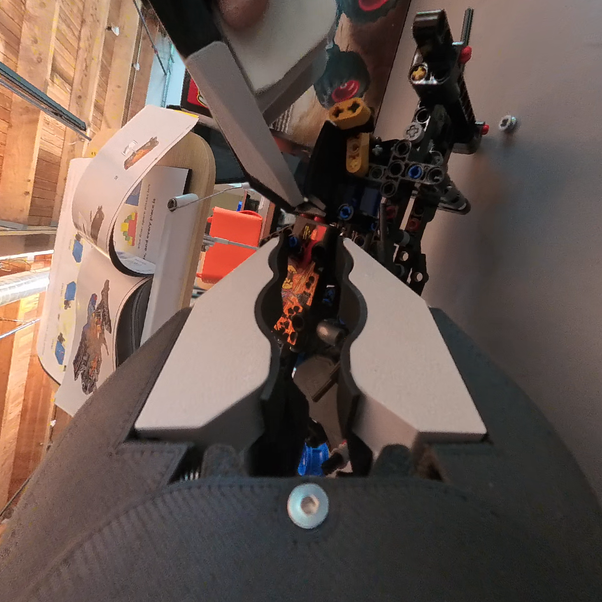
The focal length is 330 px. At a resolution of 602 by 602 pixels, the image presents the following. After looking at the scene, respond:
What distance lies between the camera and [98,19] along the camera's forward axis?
458.9 centimetres

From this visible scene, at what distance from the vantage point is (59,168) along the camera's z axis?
15.995ft

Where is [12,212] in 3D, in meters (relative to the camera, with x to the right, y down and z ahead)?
(-3.346, -1.049, 3.891)

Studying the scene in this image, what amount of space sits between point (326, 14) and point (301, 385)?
6.09 inches

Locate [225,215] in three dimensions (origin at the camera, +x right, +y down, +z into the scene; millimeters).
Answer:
(-408, -470, 1769)

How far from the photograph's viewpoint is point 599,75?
4.60 inches

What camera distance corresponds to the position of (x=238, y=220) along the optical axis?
1786 mm

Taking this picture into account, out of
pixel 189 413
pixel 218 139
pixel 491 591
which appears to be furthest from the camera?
pixel 218 139

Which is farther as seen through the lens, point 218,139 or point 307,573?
point 218,139

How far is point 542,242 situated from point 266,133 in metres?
0.12

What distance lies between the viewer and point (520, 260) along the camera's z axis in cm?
14.1

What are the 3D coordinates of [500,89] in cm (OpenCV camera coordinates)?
(10.7, -11.3, 16.6)

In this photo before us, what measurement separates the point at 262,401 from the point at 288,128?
0.31 m

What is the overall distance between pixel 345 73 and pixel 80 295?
36.1cm

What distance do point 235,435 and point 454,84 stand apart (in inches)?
5.61

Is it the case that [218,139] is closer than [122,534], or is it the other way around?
[122,534]

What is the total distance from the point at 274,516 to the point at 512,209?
0.16 m

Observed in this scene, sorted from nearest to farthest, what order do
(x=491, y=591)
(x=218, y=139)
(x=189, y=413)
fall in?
(x=491, y=591), (x=189, y=413), (x=218, y=139)

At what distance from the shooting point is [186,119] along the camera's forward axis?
268 millimetres

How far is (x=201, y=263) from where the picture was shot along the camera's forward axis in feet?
5.96

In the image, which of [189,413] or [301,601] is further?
[189,413]

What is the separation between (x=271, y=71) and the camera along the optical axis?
0.375 ft

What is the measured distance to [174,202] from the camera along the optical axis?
0.30m
